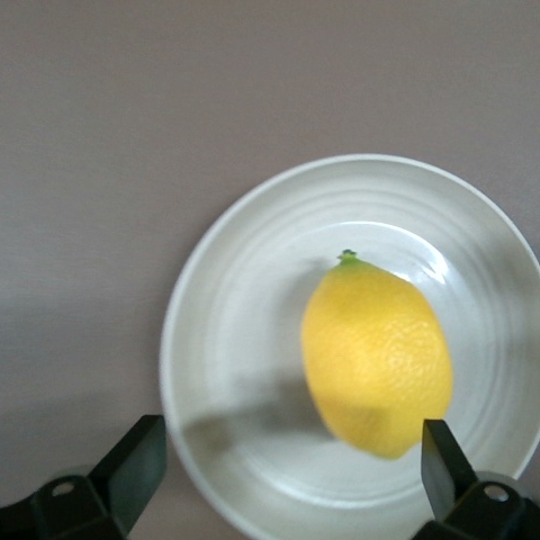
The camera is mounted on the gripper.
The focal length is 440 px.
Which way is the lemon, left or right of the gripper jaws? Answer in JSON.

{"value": "right"}

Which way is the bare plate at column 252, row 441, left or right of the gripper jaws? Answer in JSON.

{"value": "left"}

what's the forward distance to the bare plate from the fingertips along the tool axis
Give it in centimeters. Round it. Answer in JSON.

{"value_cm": 4}

